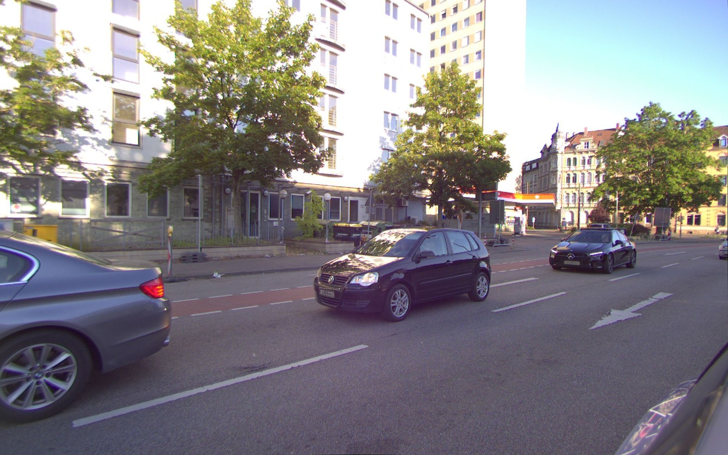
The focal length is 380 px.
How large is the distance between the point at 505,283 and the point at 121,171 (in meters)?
16.7

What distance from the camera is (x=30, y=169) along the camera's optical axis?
1494 centimetres

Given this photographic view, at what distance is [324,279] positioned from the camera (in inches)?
241

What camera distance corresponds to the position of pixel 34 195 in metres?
15.1

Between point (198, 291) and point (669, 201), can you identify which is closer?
point (198, 291)

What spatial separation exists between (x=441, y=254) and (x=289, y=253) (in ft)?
35.0

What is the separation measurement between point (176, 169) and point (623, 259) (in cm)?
1723

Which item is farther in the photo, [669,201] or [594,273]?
[669,201]

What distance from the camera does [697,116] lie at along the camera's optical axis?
43156mm

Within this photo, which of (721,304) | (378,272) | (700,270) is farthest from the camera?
(700,270)

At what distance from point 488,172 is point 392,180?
5709mm

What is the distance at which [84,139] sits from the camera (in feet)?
52.9

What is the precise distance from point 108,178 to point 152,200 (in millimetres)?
1982

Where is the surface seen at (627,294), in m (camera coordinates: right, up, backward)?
(5.77, -1.49, -8.10)

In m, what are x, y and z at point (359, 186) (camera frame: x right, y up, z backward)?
(0.02, 2.54, -26.84)

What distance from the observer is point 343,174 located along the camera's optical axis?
2594 cm

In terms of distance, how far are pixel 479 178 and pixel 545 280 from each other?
13413 mm

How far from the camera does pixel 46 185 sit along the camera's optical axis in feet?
50.1

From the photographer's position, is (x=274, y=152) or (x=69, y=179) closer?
(x=274, y=152)

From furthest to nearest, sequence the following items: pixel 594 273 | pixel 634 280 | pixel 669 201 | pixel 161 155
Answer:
pixel 669 201
pixel 161 155
pixel 594 273
pixel 634 280

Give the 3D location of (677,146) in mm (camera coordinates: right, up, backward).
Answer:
(36551, 8448, -43172)

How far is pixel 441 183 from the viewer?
23336 millimetres

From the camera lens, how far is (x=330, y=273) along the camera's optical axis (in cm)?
618
